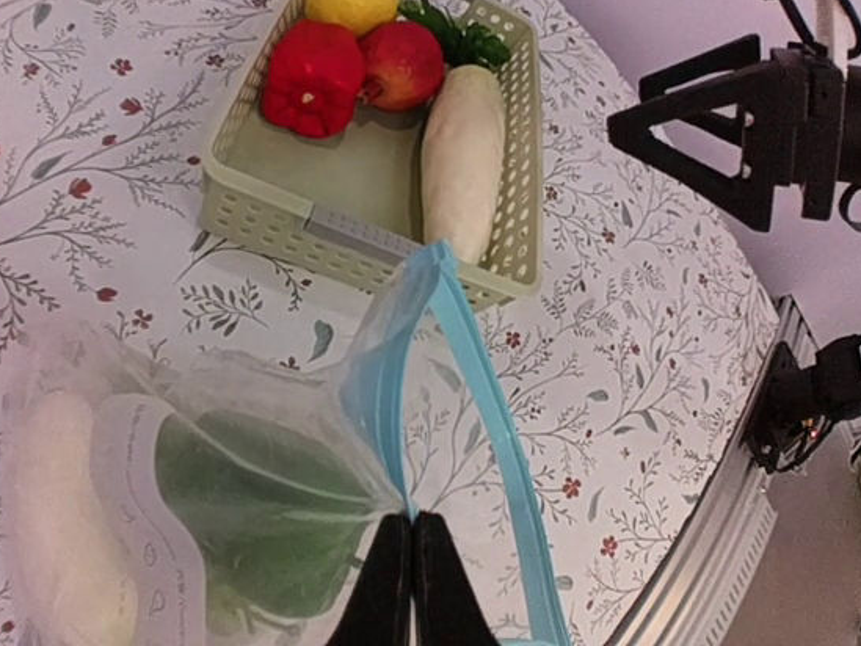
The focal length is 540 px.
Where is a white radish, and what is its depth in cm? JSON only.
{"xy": [466, 127], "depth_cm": 37.3}
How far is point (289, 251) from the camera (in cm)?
32.2
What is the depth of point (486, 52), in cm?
45.4
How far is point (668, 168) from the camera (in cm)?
20.5
